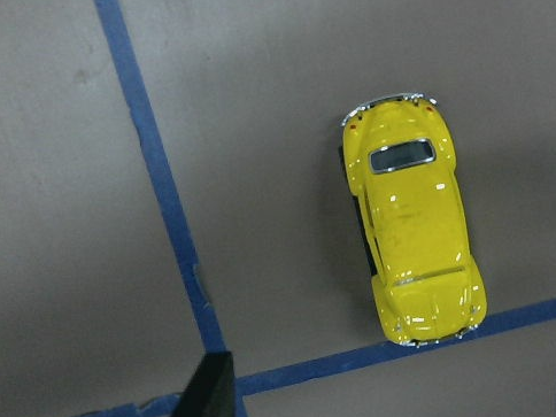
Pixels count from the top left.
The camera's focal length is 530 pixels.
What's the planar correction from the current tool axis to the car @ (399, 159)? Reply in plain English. Move 0.7 cm right and 5.9 cm up.
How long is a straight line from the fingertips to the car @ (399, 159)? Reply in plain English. 8.0 cm, roughly.
